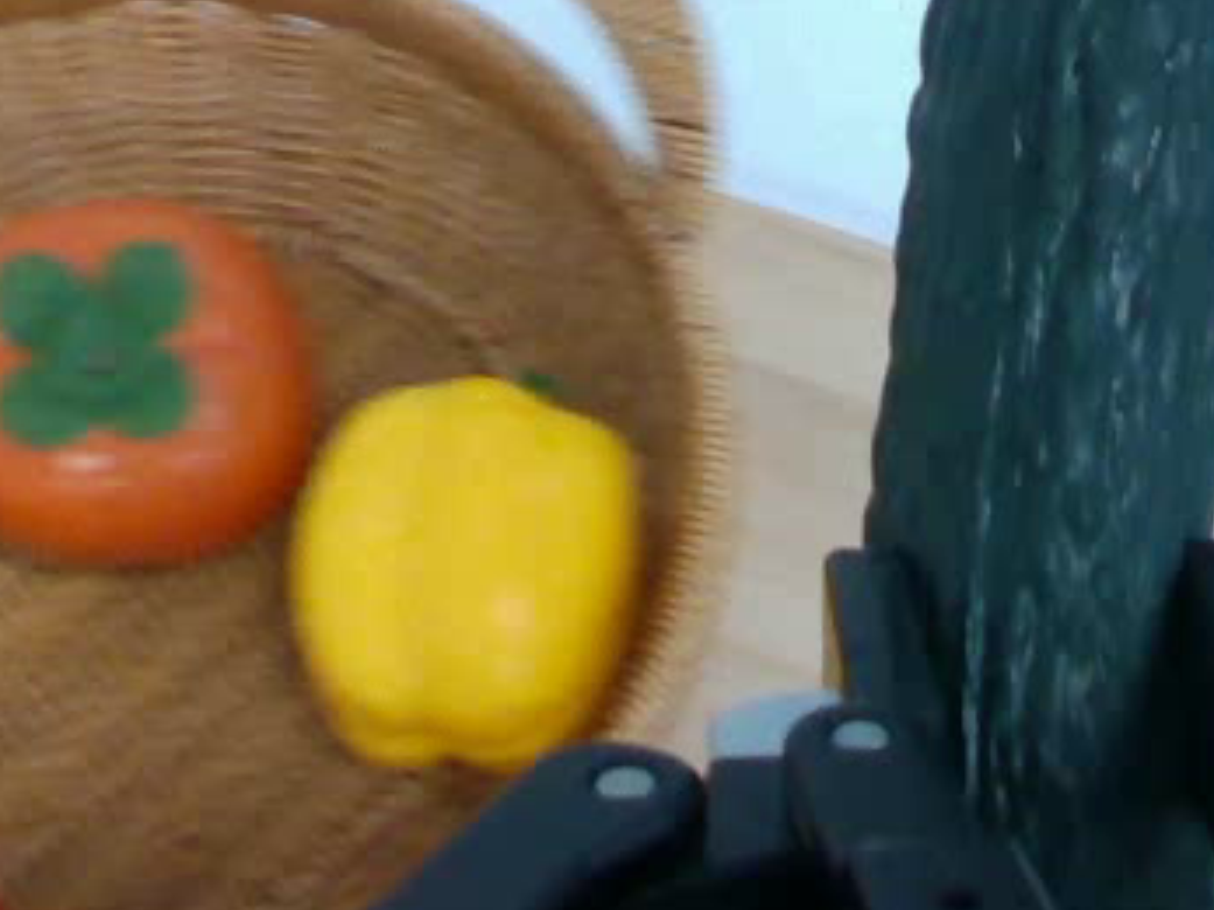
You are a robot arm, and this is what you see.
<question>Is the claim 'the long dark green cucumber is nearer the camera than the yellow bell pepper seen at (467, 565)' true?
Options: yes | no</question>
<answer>yes</answer>
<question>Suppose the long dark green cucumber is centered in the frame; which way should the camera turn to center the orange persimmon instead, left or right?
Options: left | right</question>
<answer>left</answer>
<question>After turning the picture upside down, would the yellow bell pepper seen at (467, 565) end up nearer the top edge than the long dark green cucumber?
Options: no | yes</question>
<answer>yes</answer>
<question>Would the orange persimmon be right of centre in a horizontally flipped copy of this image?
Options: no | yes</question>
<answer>yes</answer>
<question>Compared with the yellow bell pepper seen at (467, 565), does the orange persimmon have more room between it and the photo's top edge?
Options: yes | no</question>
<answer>no</answer>
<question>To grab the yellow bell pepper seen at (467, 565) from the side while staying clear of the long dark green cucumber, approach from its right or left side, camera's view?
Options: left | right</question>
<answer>left</answer>
